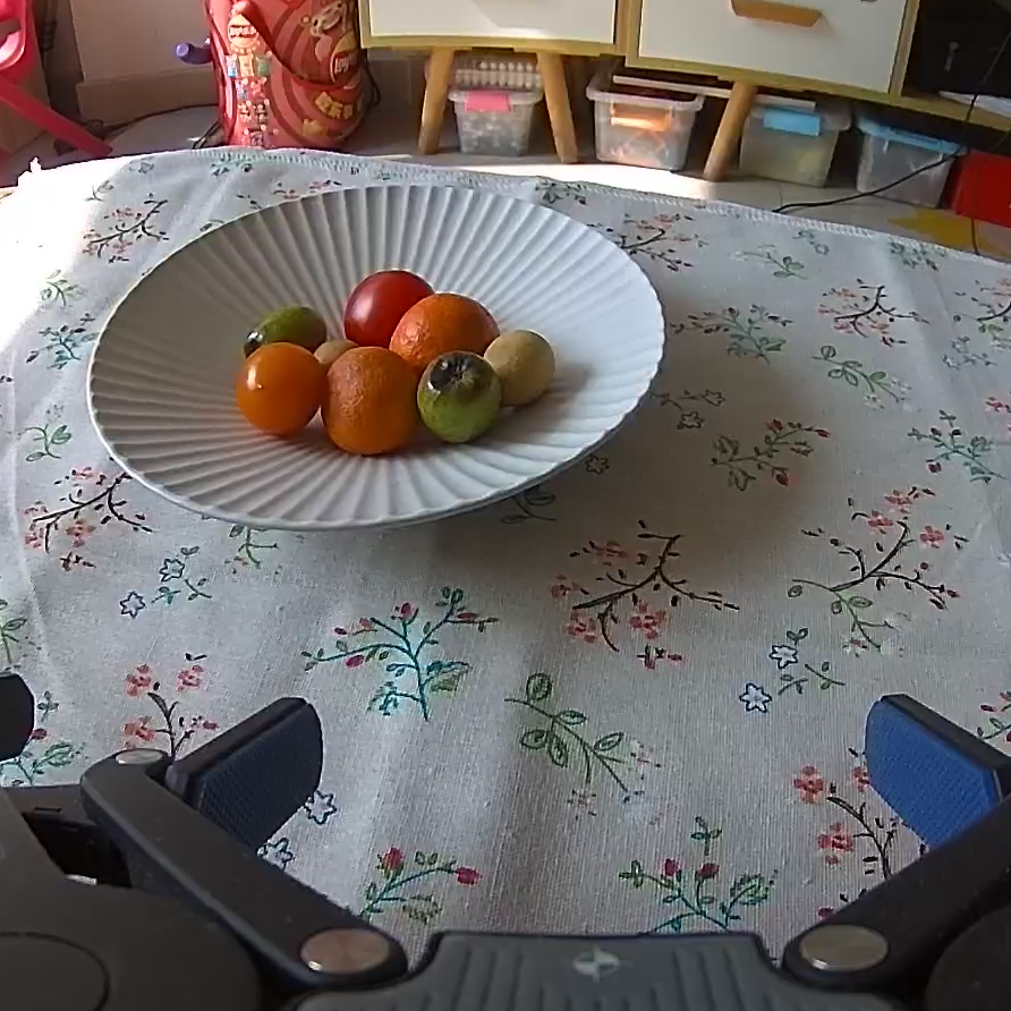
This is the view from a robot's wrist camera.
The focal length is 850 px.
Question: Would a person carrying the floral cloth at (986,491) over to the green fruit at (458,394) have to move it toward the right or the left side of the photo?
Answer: left

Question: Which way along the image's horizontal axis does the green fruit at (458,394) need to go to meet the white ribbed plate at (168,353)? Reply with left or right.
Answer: left

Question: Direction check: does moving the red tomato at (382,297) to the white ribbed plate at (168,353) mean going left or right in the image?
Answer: left

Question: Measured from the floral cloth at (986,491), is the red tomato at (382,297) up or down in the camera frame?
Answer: up

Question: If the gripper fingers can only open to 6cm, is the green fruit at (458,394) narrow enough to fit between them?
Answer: Yes.

